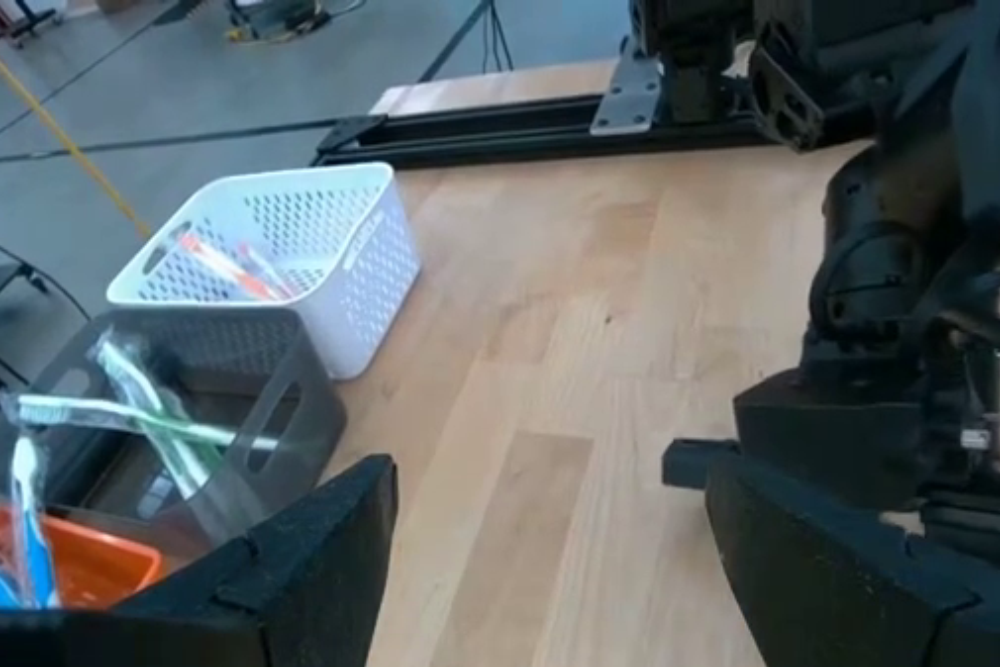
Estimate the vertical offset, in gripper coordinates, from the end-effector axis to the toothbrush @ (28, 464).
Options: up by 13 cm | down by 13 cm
down by 13 cm

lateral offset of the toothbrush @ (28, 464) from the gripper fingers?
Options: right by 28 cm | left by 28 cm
left by 28 cm

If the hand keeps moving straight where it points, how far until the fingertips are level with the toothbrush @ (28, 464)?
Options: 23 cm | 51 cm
23 cm

